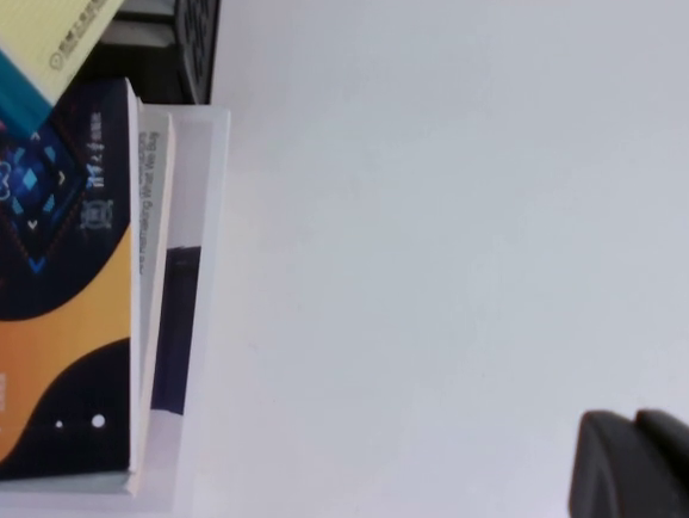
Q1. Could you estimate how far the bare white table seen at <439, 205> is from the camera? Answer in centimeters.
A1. 43.4 centimeters

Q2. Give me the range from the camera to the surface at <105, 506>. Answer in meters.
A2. 0.321 meters

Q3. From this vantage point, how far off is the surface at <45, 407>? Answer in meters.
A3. 0.286 meters

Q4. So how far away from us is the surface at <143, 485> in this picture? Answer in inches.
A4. 12.8 inches

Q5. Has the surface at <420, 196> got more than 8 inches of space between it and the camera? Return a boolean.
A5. true

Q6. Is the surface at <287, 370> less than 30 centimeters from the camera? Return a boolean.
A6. false

